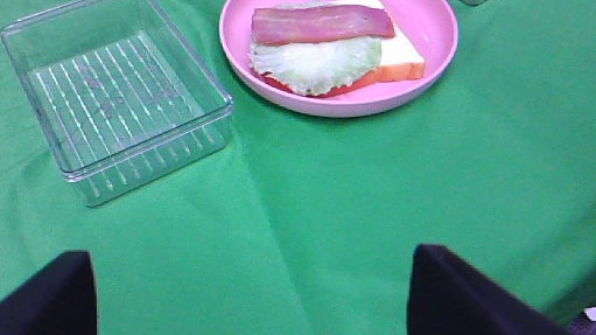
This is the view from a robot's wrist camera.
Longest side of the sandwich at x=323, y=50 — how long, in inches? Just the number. 5.6
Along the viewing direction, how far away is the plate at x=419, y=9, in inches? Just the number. 21.4
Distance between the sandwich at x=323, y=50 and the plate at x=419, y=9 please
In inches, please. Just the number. 4.6
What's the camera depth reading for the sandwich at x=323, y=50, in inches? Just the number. 19.6
